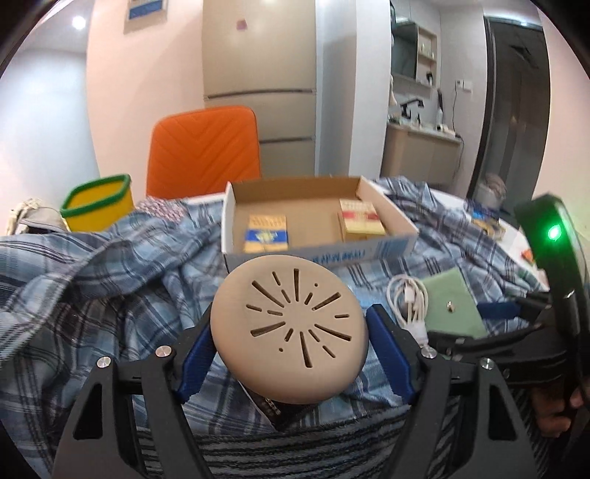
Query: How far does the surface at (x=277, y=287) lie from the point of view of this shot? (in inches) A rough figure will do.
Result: approximately 4 in
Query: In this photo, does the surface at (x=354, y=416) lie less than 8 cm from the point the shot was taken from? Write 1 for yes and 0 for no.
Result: 0
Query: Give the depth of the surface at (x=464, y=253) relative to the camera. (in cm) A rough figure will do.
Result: approximately 28 cm
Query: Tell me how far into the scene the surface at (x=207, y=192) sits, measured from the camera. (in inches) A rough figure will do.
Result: approximately 24 in
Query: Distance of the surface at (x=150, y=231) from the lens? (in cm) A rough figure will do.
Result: approximately 26 cm
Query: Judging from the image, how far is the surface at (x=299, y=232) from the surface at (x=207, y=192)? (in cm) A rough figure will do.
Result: approximately 42 cm
